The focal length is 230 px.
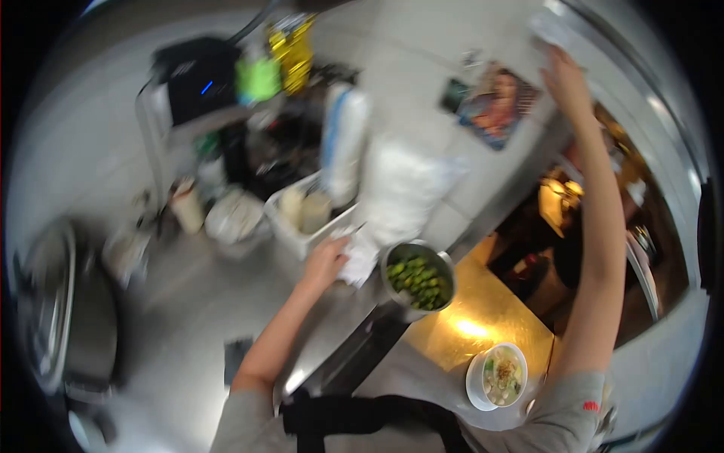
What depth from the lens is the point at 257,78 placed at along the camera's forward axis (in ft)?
1.049

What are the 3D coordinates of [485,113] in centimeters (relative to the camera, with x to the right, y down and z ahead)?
(25.5, -25.2, 38.2)

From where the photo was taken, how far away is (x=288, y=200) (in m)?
0.537

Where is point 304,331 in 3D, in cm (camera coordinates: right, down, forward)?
(-14.1, 23.4, 52.0)

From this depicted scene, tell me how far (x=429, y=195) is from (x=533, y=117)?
29.6cm

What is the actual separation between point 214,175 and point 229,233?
9.36 inches

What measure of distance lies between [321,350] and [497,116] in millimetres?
644

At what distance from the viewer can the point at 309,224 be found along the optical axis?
0.574 metres

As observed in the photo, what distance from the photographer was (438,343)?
1.774 feet

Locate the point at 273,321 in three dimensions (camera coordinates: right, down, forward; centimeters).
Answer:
(-15.0, 14.5, 35.3)

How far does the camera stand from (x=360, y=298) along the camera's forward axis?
65.7 cm

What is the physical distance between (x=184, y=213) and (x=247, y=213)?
20.2cm

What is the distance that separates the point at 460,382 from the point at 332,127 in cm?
71.3

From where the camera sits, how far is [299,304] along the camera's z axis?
37.3 cm

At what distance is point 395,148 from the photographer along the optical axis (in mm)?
434

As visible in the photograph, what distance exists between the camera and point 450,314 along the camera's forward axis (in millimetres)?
634

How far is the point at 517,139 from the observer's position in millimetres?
365
